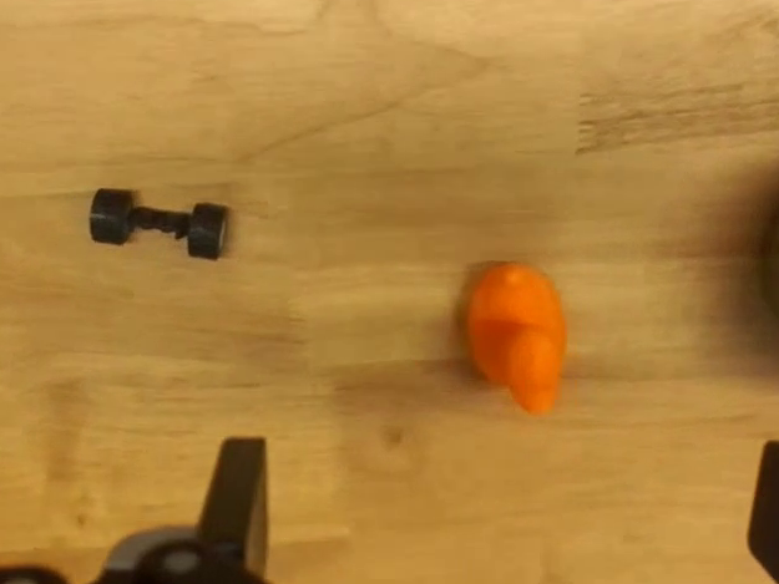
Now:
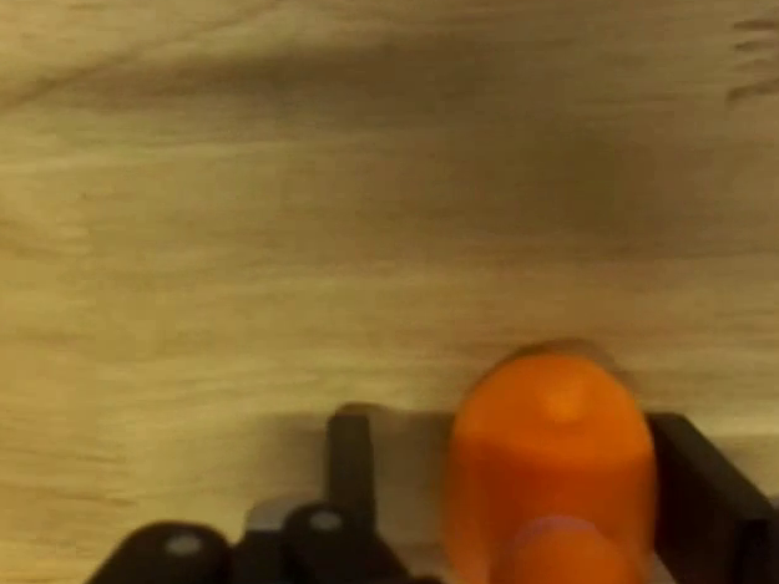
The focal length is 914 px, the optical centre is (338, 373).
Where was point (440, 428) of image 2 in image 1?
[453, 301]
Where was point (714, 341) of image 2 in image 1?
[575, 258]
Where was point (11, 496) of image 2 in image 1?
[242, 338]
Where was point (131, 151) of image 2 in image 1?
[318, 171]
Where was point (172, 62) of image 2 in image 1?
[340, 133]
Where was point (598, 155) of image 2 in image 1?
[523, 175]
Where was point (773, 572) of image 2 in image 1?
on the gripper
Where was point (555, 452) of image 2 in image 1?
[506, 298]
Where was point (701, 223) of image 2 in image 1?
[567, 205]
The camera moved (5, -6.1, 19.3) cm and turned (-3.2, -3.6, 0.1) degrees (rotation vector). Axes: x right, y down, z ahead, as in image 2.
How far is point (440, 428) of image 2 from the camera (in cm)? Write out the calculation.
Match in image 1: (453, 301)
Lens distortion: small
Corrected for the turn = (453, 301) rotated by (3.2, 3.6, -0.1) degrees = (513, 248)
Shift in y = 248 - 428 = -180 px
Pixels from centre = 248 - 373 = -125 px
Depth = (focal length * move down - pixels from centre * move ahead) / shift = (914 * (-6.1) - (-125) * 19.3) / (-180) = (-5575.4 - (-2412.5)) / (-180) = -3162.9 / (-180) = 17.6 cm
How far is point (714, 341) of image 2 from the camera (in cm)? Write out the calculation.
Match in image 1: (575, 258)
Lens distortion: small
Corrected for the turn = (575, 258) rotated by (3.2, 3.6, -0.1) degrees = (640, 203)
Shift in y = 203 - 341 = -138 px
Pixels from centre = 203 - 373 = -170 px
Depth = (focal length * move down - pixels from centre * move ahead) / shift = (914 * (-6.1) - (-170) * 19.3) / (-138) = (-5575.4 - (-3281)) / (-138) = -2294.4 / (-138) = 16.6 cm
